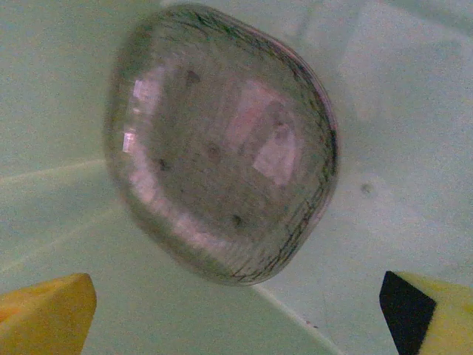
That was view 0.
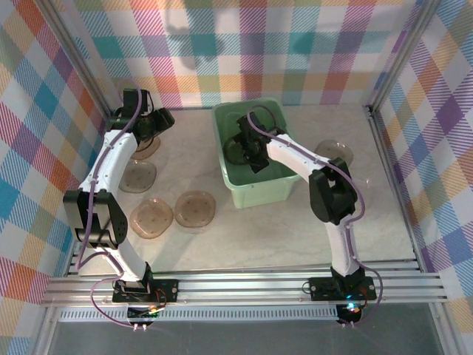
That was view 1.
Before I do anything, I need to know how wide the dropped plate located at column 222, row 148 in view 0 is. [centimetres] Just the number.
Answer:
15.0
